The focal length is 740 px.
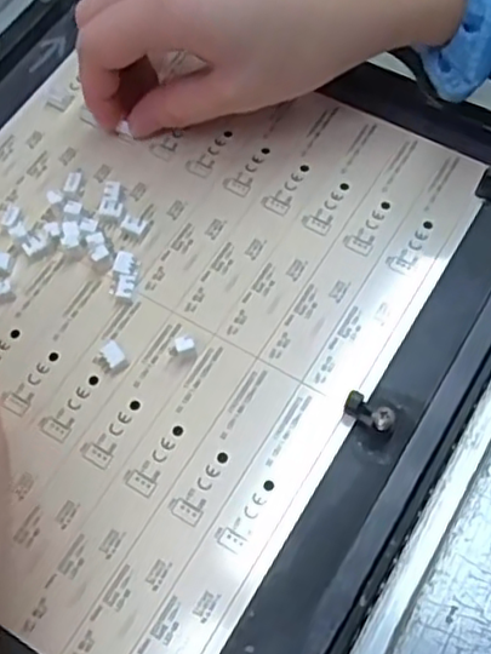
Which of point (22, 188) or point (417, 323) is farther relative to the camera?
point (22, 188)

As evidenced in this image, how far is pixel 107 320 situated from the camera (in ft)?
0.986

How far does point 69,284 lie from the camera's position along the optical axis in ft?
1.016

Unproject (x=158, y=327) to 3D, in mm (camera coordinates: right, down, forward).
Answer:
(-35, 0, 299)

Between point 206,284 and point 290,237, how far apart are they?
41 millimetres

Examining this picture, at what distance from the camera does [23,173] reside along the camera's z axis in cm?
33.7

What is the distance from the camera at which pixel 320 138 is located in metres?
0.338

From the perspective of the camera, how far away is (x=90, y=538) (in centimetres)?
26.3

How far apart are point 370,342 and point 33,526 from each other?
0.145 meters

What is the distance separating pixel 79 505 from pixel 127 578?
0.106ft

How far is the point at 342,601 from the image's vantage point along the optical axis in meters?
0.243

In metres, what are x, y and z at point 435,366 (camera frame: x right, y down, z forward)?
(0.074, 0.015, 0.285)

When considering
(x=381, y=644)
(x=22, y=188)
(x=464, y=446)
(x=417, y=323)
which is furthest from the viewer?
(x=22, y=188)

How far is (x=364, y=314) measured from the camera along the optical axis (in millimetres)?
298

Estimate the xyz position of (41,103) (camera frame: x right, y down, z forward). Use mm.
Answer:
(-97, -106, 353)

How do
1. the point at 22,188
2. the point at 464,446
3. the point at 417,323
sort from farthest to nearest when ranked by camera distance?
the point at 22,188 → the point at 417,323 → the point at 464,446

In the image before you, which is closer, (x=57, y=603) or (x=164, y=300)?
(x=57, y=603)

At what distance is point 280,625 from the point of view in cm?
24.8

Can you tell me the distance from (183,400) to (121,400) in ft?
0.080

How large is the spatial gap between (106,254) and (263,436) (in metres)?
0.099

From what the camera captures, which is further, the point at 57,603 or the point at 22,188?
the point at 22,188

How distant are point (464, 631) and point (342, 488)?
0.205 ft

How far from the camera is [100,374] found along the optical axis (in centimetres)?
29.0
